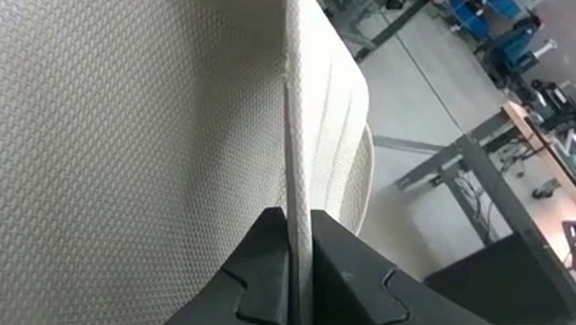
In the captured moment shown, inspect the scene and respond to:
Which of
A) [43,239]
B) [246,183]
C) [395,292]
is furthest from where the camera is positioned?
[246,183]

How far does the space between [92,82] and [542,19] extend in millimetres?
5664

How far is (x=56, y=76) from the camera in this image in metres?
0.137

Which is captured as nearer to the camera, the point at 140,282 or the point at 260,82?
the point at 140,282

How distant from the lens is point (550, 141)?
259.3cm

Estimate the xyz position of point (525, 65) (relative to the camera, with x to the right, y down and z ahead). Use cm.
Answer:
(247.8, -102.1, 501.3)

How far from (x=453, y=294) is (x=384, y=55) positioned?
8.051 feet

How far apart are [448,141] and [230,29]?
4.197 m

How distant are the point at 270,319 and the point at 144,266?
0.098 meters

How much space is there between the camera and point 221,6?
0.157 metres

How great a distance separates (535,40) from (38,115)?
567.1 cm

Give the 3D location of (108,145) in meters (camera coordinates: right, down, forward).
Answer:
(-0.057, -0.005, 0.144)

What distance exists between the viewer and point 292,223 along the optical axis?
3.67 inches

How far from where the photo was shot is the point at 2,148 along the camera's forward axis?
128 mm

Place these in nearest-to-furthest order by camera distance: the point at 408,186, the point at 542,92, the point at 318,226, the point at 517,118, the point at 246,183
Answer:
the point at 318,226, the point at 246,183, the point at 517,118, the point at 542,92, the point at 408,186

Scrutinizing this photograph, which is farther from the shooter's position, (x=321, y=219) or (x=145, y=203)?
(x=145, y=203)

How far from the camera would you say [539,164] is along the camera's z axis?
8.916ft

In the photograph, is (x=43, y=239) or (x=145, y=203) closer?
(x=43, y=239)

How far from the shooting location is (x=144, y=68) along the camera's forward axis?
0.151 m

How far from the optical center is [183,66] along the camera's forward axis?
158 millimetres

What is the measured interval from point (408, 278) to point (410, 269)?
2596 millimetres

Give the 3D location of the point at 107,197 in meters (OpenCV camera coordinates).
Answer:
(-0.056, 0.011, 0.143)

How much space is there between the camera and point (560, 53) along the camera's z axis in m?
4.793
